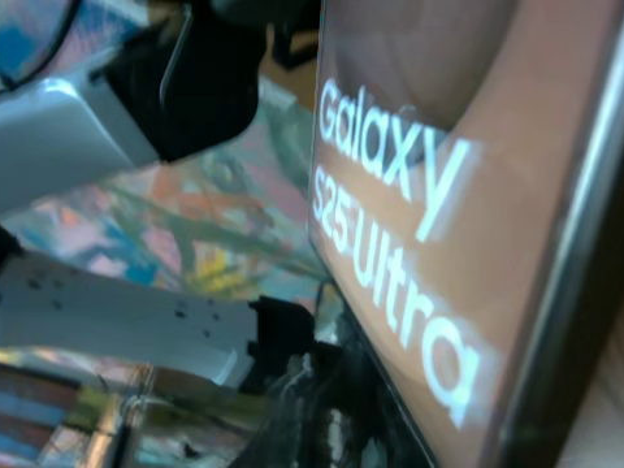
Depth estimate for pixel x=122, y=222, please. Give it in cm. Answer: 114.0 centimetres
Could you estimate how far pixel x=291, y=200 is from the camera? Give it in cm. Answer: 107.4 centimetres
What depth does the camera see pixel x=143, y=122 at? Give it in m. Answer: 0.205 metres
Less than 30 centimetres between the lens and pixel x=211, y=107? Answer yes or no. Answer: yes
